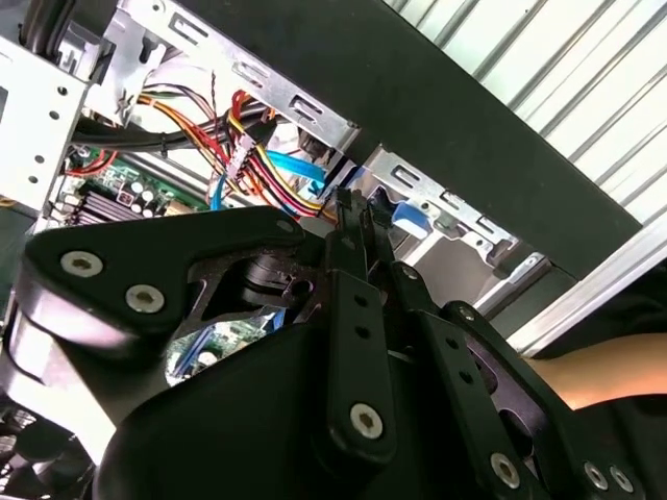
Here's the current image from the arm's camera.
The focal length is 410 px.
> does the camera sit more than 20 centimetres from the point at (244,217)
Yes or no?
No
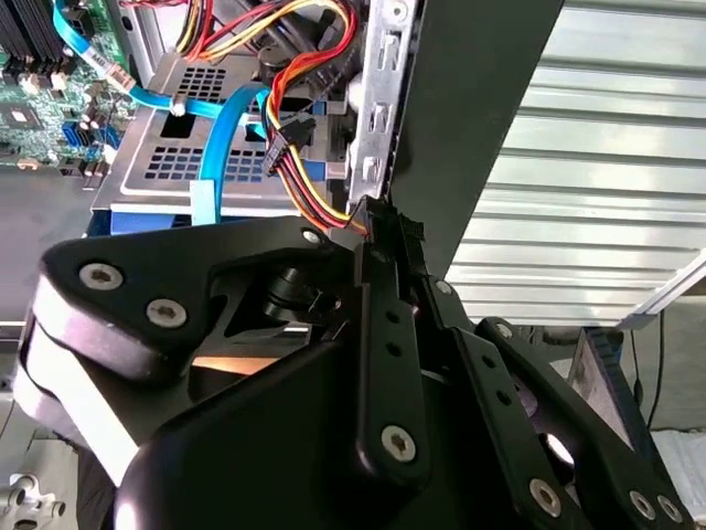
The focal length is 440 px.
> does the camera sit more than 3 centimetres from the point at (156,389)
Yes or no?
Yes
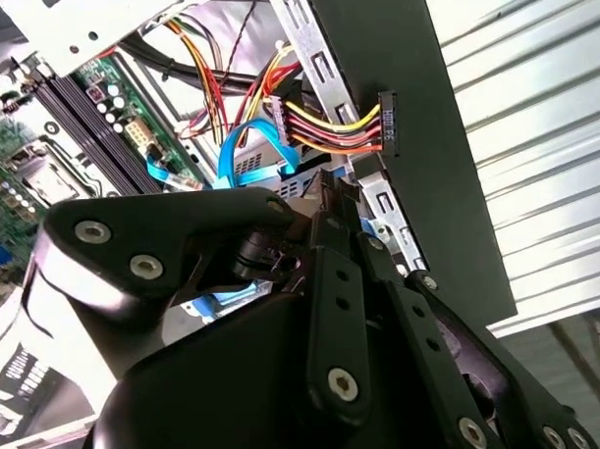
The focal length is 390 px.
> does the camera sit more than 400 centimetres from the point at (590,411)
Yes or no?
No
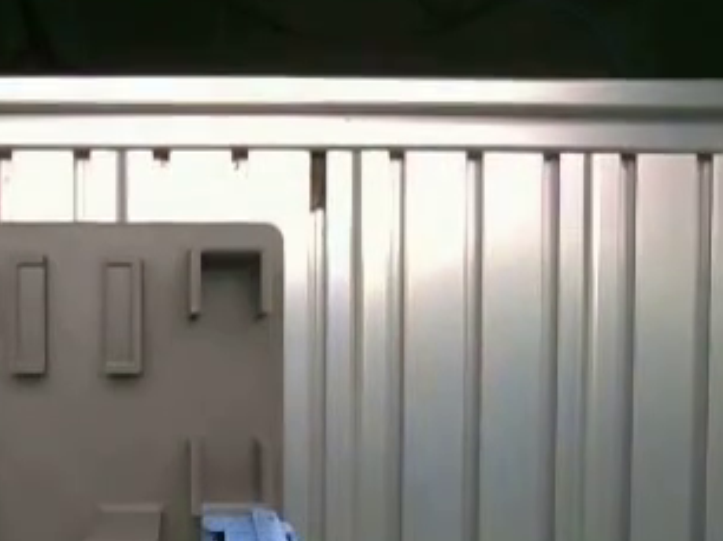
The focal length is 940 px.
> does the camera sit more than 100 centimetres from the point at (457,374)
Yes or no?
No
